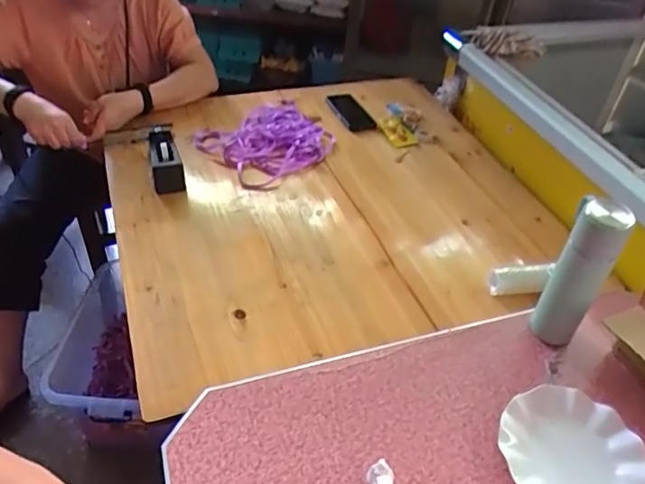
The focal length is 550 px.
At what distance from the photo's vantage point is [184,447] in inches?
27.35

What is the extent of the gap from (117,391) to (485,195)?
1.025 m

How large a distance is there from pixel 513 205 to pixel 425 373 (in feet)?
1.544

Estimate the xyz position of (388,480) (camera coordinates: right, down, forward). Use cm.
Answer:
(7.9, 28.6, 65.9)

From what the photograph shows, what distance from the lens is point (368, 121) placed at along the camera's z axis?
1.235 metres

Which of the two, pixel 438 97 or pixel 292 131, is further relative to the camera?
pixel 438 97

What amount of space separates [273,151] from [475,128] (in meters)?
0.469

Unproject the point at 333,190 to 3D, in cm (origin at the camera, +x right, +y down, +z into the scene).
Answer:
(2.2, -10.0, 108.1)

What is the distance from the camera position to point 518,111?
1.193 meters

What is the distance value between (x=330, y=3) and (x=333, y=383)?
1.536 m

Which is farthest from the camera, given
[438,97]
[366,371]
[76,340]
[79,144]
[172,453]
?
[76,340]

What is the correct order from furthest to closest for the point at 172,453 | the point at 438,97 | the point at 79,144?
the point at 438,97 → the point at 79,144 → the point at 172,453

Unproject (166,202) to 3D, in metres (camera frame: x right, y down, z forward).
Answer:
(-0.314, -0.079, 1.111)

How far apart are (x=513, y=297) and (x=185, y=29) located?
0.890 m

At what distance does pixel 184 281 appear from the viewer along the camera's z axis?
0.900m

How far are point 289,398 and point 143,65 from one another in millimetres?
900

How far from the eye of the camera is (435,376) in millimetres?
790

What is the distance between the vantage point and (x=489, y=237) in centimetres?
104.1

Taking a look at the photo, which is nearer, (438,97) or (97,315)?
(438,97)

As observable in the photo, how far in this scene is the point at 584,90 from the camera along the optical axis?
1863 millimetres

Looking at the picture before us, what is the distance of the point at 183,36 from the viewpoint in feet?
4.034

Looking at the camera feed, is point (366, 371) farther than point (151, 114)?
No

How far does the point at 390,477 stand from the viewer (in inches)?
26.10
